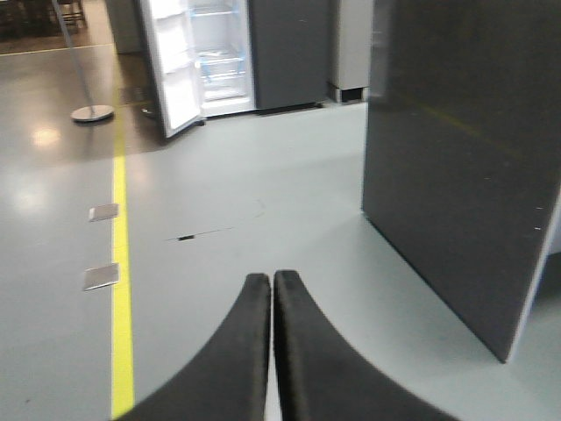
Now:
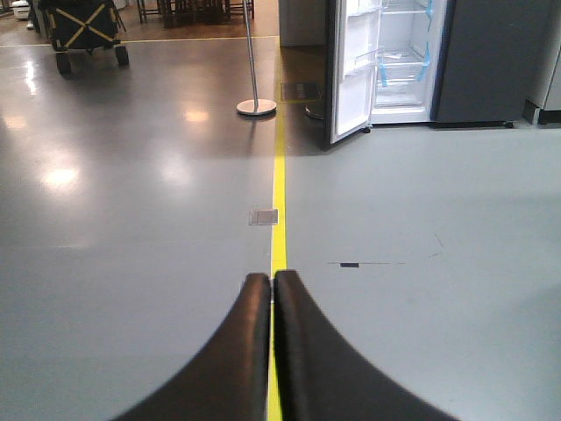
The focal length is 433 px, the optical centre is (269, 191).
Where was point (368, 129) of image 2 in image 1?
[203, 122]
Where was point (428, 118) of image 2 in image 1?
[254, 107]
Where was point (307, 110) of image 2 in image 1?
[145, 110]
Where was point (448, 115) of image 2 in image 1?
[269, 102]
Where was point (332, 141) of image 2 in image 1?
[167, 136]
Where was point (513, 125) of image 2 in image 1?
[322, 105]
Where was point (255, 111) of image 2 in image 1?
[91, 117]
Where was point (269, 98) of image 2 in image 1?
[106, 104]
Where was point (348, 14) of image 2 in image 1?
[155, 17]
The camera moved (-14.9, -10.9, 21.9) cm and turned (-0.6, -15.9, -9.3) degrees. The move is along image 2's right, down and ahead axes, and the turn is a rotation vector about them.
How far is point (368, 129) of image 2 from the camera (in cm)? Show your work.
Same point in image 1: (203, 122)
Lens distortion: small
With the camera's turn undone = (203, 122) rotated by (0.6, 15.9, 9.3) degrees = (336, 117)
Disparity in x = 336 - 368 = -32 px
Pixels from centre = 336 - 269 = 67 px
Depth = (focal length * move right - pixels from centre * move ahead) / disparity = (433 * (-14.9) - 67 * 21.9) / (-32) = (-6451.7 - 1467.3) / (-32) = -7919 / (-32) = 247.5 cm
